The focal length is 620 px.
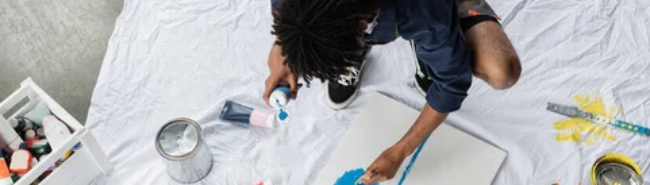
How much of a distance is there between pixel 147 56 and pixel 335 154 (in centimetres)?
59

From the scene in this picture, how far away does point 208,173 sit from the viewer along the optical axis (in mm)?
1510

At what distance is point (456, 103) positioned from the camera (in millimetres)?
1240

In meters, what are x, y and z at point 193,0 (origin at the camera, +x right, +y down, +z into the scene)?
(-0.37, -0.26, 1.79)

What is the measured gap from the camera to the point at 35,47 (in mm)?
1812

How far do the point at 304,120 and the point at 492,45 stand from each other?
0.52 m

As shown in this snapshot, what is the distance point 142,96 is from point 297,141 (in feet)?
1.42

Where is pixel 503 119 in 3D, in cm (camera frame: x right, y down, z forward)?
(45, 7, 155)

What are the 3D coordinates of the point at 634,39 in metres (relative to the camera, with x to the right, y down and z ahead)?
(0.82, -0.14, 1.64)

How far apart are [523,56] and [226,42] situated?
800mm

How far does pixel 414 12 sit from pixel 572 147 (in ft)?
2.16

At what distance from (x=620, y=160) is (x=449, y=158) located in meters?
0.38

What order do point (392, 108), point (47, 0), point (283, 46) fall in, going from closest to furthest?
point (283, 46), point (392, 108), point (47, 0)

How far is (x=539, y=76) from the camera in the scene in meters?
1.60

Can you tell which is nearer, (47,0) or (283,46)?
(283,46)

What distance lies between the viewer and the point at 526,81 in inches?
62.8

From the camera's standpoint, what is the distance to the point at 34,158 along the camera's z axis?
1.34 meters

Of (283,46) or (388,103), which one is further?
(388,103)

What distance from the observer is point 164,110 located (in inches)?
63.6

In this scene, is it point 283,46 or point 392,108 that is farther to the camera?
point 392,108

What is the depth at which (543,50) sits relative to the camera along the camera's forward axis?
164cm

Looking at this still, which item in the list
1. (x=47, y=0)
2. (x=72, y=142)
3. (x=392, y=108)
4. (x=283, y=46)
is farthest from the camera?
(x=47, y=0)

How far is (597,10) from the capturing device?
1690 mm
